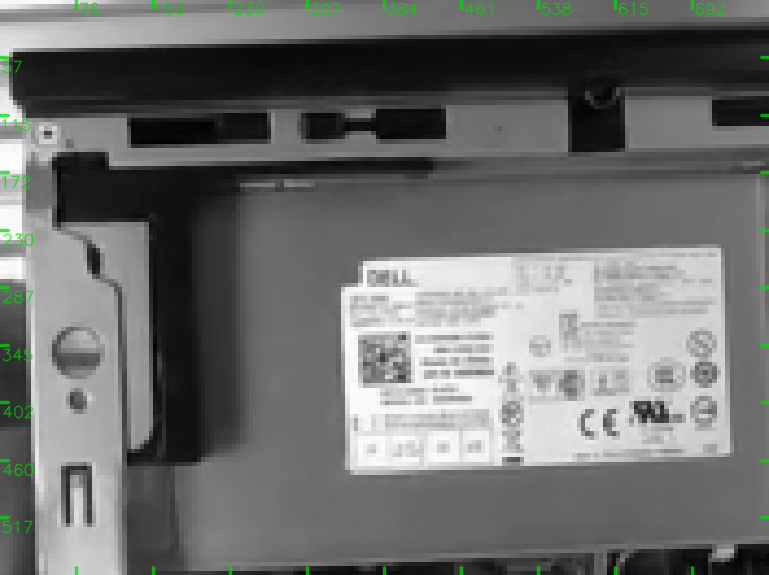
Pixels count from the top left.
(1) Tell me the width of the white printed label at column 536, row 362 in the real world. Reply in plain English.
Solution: The real width of the white printed label at column 536, row 362 is roughly 4.3 cm.
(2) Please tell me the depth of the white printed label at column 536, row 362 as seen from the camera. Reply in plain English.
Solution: The picture puts the white printed label at column 536, row 362 at a depth of 22.3 cm.
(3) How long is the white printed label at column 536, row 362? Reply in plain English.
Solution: Tip to tip, the white printed label at column 536, row 362 measures about 7.8 cm.
